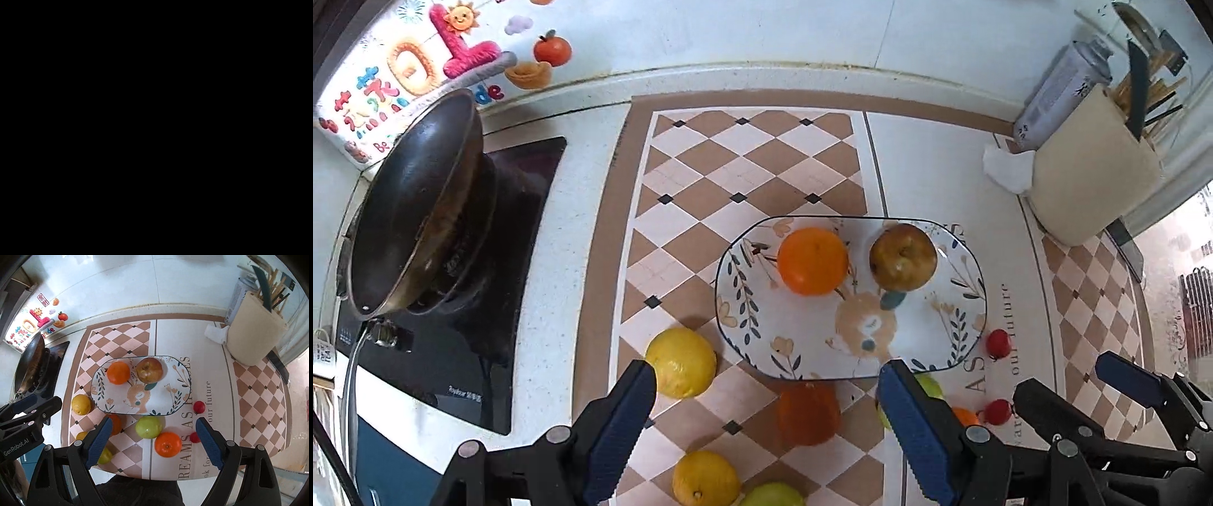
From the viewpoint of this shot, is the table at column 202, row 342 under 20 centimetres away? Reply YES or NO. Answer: NO.
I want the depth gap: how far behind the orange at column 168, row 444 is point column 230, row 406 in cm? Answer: ~4.6 centimetres.
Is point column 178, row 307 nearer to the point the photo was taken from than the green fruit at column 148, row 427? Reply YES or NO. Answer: NO.
